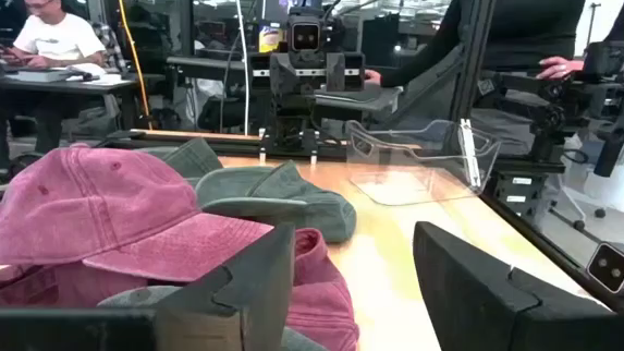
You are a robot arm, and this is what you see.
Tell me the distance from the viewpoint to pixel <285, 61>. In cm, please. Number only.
54.3
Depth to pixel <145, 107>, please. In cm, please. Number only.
224.6
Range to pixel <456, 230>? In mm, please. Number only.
509
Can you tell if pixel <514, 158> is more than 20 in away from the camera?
yes
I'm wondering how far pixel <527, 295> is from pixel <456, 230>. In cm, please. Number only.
48.5
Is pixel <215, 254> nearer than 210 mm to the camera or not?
no
